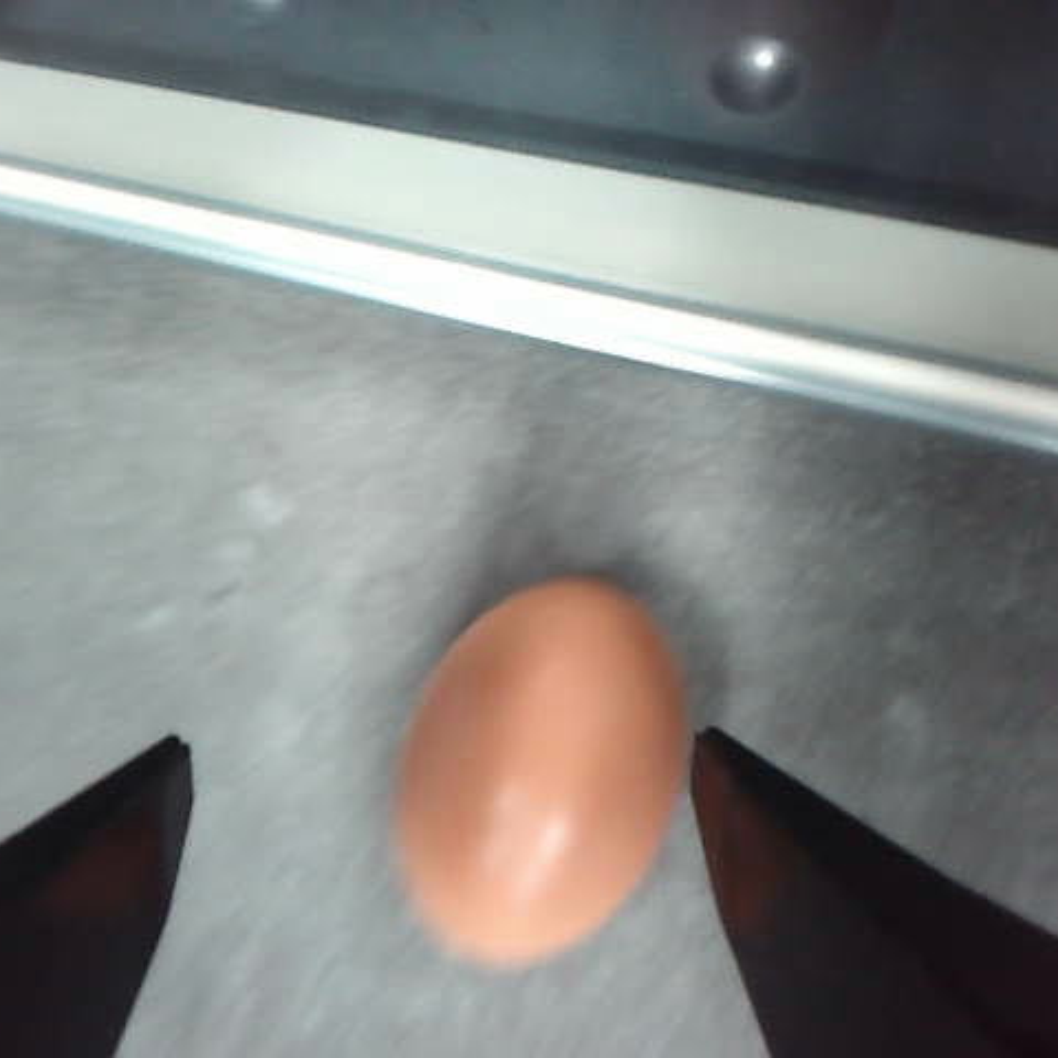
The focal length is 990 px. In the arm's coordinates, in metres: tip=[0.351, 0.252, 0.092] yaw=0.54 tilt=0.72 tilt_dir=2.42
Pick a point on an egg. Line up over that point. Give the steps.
Egg: pixel (543, 768)
Spot straight below the gripper: (491, 778)
Offset right in the image ≈ 0.008 m
Offset up in the image ≈ 0.001 m
Image right, in the arm's axes = (cos(yaw), sin(yaw)) = (cos(0.54), sin(0.54)) = (0.858, 0.514)
Image up, in the arm's axes = (-sin(yaw), cos(yaw)) = (-0.514, 0.858)
Move = offset right × image right + offset up × image up = 0.008 × (0.858, 0.514) + 0.001 × (-0.514, 0.858) = (0.006, 0.005) m
New position = tip + move = (0.351, 0.252) + (0.006, 0.005) = (0.357, 0.257) m
Length of the move = √(0.006² + 0.005²) = 0.008 m
Lined up to begin with (within 0.02 m)? 0.008 < 0.02, so yes
